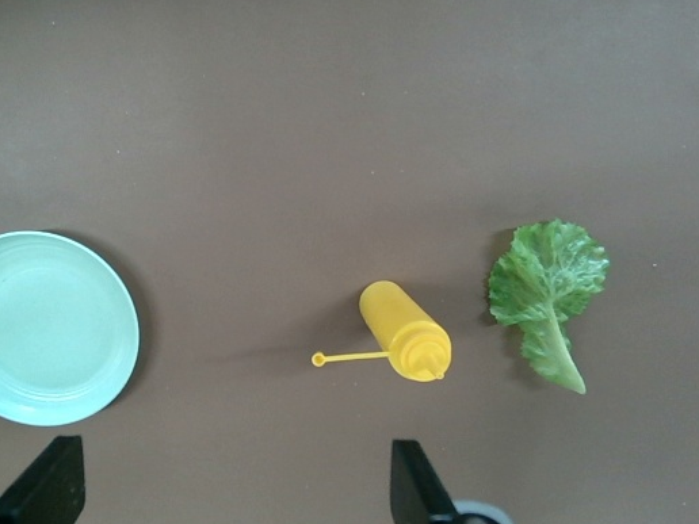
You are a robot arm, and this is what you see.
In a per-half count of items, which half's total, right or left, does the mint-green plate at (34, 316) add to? left
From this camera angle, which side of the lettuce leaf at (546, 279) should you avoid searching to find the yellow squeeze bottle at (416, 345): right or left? right
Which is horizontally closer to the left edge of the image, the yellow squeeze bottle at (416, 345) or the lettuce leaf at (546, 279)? the yellow squeeze bottle
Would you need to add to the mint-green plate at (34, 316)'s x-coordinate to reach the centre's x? yes
